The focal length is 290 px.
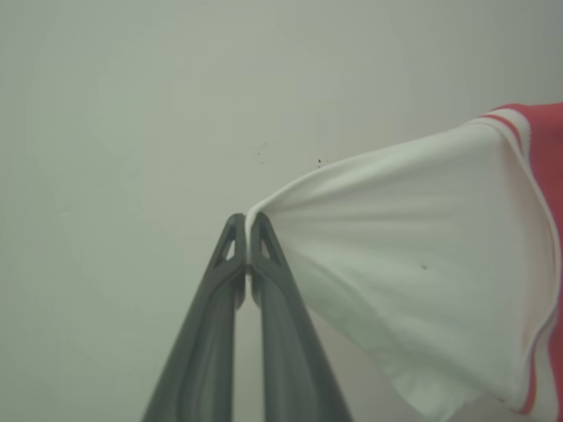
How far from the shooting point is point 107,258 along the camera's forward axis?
16.28 inches

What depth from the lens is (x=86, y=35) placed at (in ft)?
1.182

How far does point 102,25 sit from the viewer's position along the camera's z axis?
36.4cm

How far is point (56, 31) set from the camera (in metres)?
0.353
